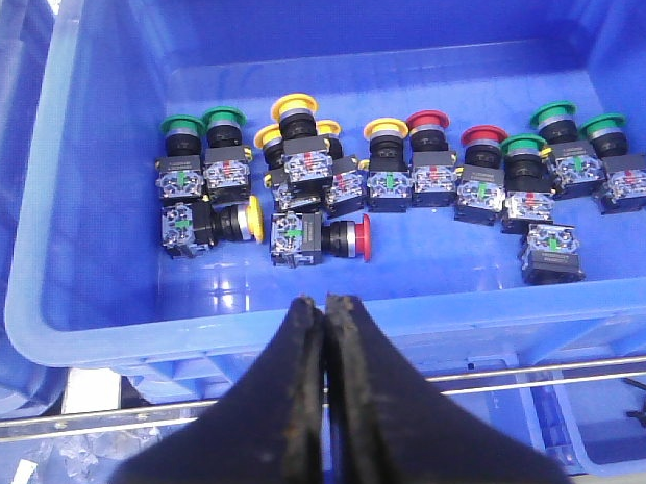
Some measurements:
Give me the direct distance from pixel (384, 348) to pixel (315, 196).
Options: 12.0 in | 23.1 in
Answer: 12.0 in
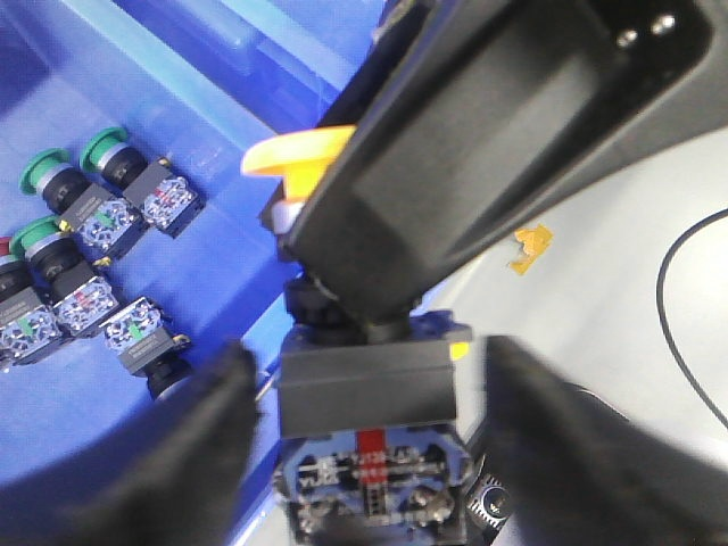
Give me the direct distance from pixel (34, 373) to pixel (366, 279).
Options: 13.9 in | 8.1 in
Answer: 13.9 in
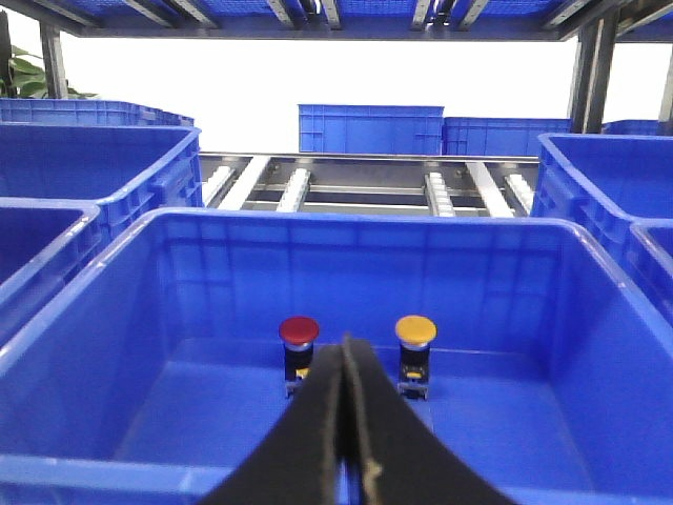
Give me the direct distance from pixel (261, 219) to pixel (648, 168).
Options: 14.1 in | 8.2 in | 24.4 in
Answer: 24.4 in
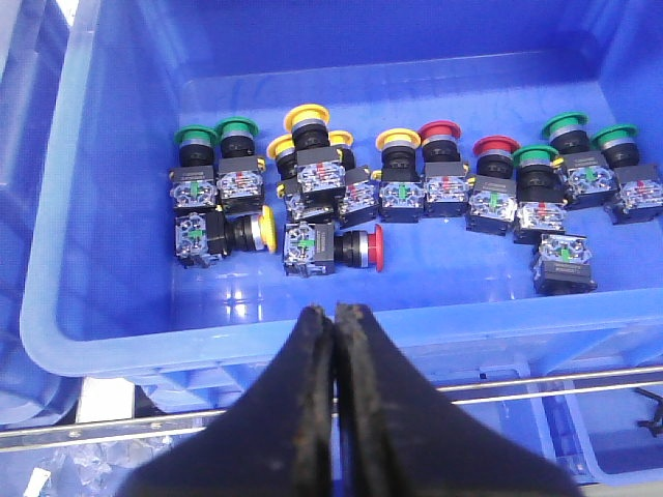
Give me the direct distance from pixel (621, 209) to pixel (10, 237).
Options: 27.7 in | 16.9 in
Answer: 16.9 in
